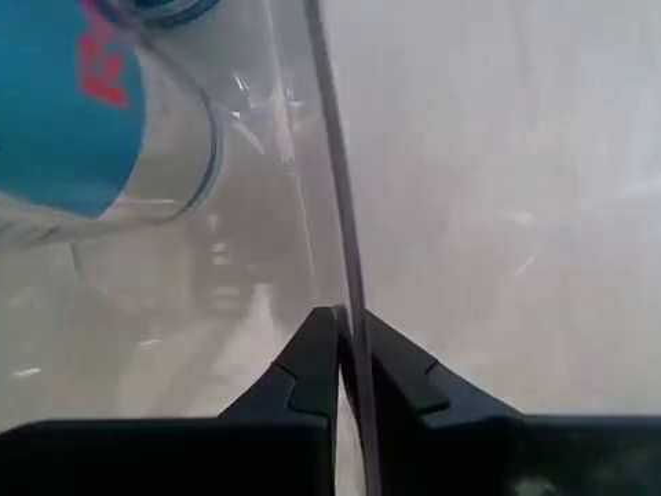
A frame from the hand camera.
The distance from the camera to the wall seen at (333, 236) is 156mm.
Pixel (428, 91) has a depth from the camera of 147mm.
The z-distance from the camera to pixel (18, 387) is 160mm.
From where the picture was taken, pixel (587, 299) is about 156mm away.
The z-distance from the camera to pixel (390, 188) is 151mm.
The z-distance from the camera to pixel (276, 186) is 155mm.
